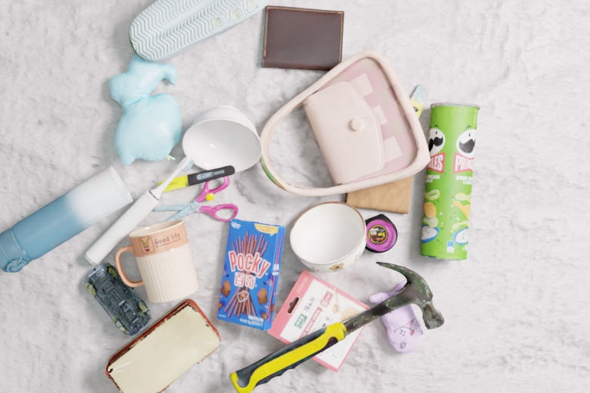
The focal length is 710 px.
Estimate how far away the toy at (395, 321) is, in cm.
109.7
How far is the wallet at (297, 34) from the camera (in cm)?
108.7
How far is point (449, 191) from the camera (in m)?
1.038
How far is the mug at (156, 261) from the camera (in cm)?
106.1
